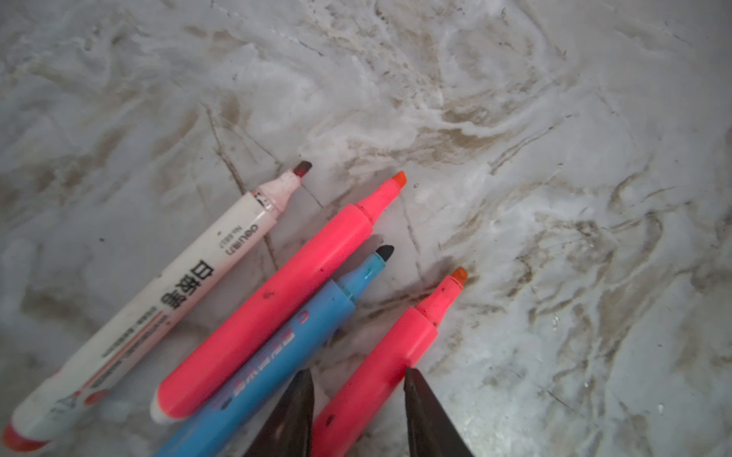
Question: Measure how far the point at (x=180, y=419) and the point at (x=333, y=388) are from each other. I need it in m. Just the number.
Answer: 0.053

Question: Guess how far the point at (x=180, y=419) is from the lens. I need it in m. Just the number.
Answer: 0.089

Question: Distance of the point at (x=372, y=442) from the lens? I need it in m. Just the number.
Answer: 0.103

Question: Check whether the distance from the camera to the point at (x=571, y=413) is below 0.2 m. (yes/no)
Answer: yes

